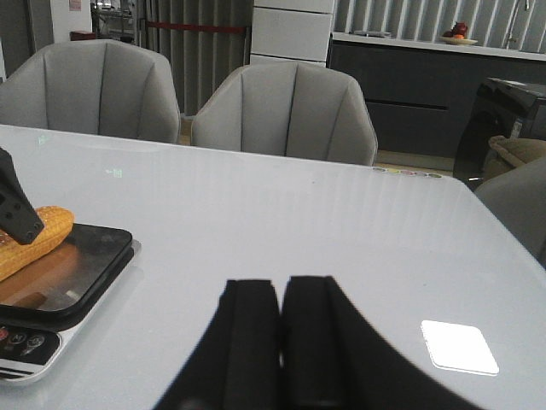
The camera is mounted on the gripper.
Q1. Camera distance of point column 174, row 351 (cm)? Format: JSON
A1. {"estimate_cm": 36}

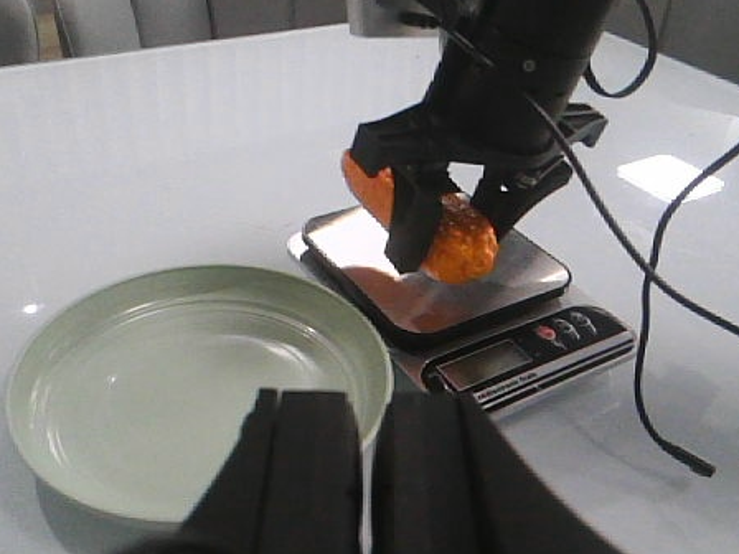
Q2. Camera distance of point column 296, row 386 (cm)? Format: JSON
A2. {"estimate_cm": 46}

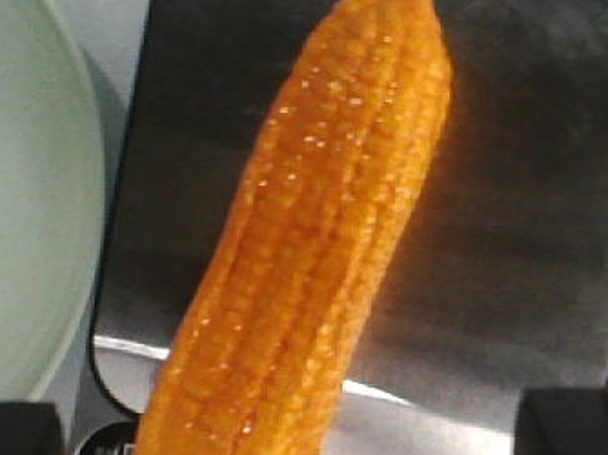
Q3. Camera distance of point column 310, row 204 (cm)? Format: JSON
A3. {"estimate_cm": 20}

